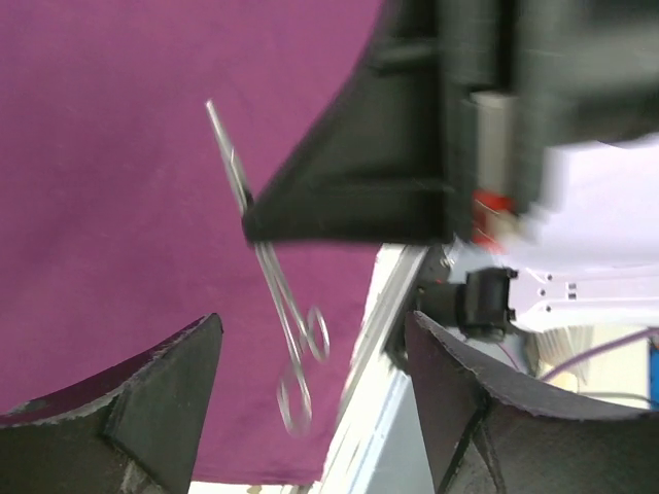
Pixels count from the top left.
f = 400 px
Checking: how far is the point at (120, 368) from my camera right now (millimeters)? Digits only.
92

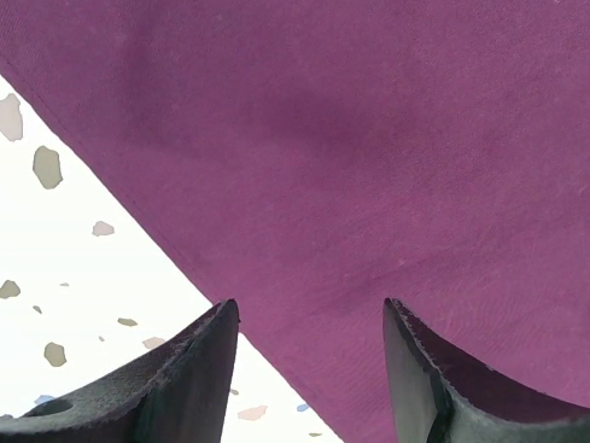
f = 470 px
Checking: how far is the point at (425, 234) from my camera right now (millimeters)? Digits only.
205

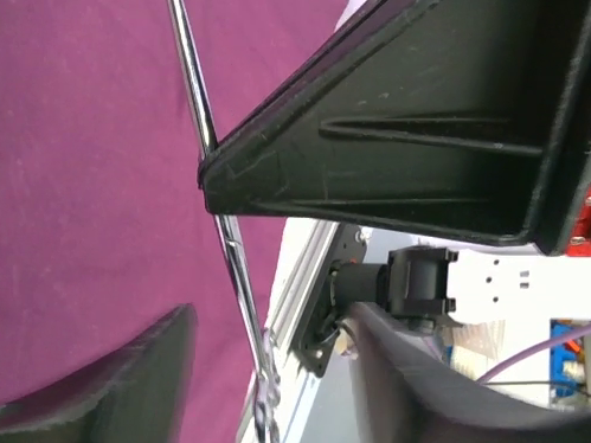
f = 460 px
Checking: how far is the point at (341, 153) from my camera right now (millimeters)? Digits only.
112

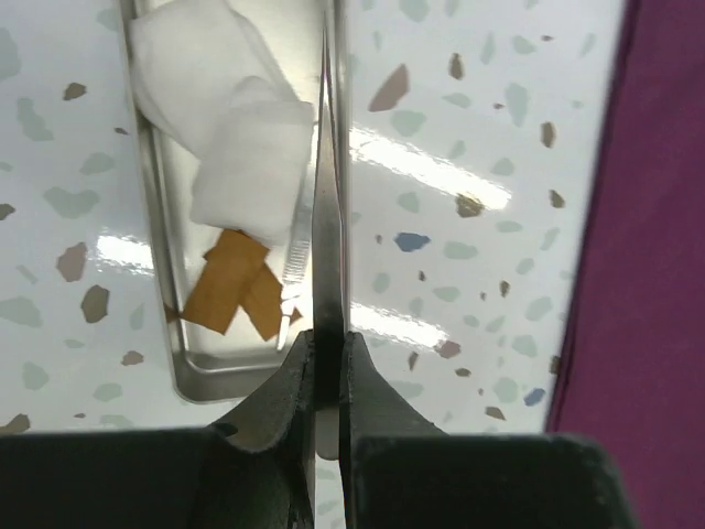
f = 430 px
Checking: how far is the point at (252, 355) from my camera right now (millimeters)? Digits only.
237

